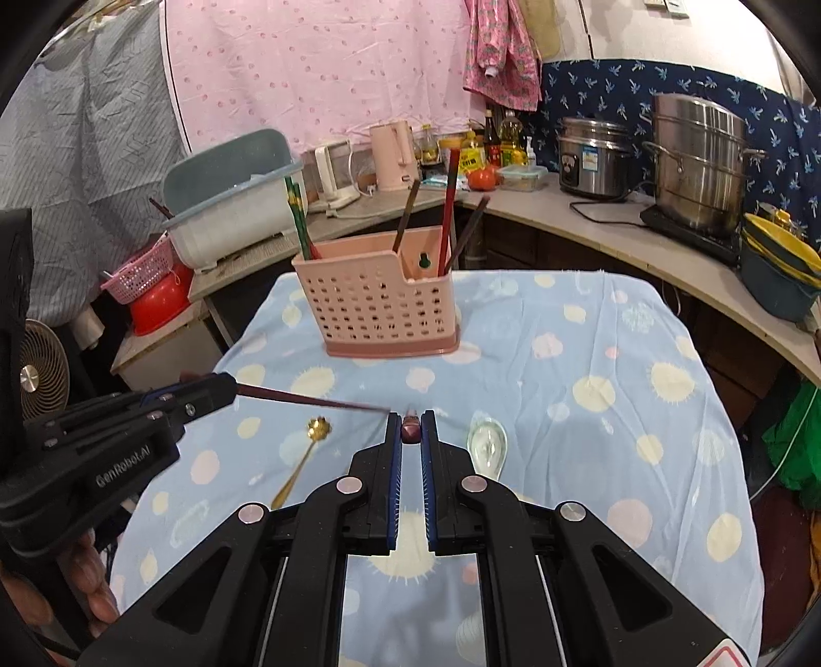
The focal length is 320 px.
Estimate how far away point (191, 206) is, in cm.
73.8
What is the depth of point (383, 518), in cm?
6.8
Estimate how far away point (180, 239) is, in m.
0.608
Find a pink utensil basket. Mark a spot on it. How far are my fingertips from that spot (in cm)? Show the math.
Where the fingertips would meet: at (415, 433), depth ~ 12.9 cm
Pink utensil basket: at (374, 304), depth ~ 37.0 cm
Ahead = object depth - fingertip depth = 37.0 - 12.9 = 24.1 cm
Right of the fingertips ~ -4.6 cm
Down from the fingertips ~ -8.4 cm
Distance = sqrt(ahead**2 + right**2 + down**2) = sqrt(24.1**2 + (-4.6)**2 + (-8.4)**2) = 25.9 cm
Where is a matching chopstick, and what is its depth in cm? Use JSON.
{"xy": [400, 235], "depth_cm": 33.1}
